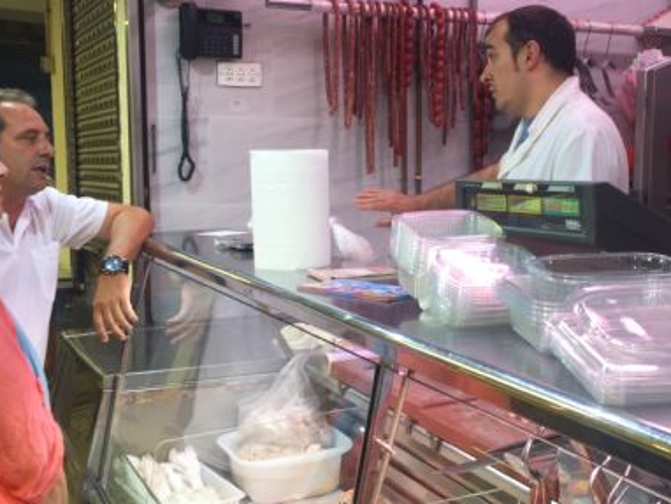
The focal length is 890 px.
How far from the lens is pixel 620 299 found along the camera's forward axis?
1.25 meters

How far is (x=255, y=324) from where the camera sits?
2.77 metres

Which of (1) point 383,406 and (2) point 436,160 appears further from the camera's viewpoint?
(2) point 436,160

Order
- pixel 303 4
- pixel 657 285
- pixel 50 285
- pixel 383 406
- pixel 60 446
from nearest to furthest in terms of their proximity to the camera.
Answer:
1. pixel 657 285
2. pixel 383 406
3. pixel 60 446
4. pixel 50 285
5. pixel 303 4

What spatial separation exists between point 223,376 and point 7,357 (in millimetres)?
992

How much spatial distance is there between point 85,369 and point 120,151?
139 centimetres

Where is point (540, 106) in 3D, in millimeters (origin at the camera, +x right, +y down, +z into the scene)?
(764, -545, 3258)

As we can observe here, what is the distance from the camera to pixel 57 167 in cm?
703

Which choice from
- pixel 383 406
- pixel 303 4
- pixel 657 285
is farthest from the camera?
pixel 303 4

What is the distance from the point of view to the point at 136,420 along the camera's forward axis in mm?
3025

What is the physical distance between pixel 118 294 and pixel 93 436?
53 centimetres

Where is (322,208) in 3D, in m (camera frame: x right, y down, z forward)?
(-0.03, -0.11, 2.24)

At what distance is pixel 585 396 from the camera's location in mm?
1004

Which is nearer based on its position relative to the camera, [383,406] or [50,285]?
[383,406]

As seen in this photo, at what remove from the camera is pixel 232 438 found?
9.04ft

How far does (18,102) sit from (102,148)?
5.98 ft

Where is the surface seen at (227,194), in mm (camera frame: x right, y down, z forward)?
(-542, -293, 4537)

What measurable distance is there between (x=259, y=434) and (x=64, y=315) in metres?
4.38

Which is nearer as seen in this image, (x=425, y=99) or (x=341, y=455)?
(x=341, y=455)

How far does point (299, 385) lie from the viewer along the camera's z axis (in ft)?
8.74

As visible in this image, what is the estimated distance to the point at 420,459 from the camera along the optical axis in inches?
79.5

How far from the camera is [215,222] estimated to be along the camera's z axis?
14.8 feet

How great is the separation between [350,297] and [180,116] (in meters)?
2.88
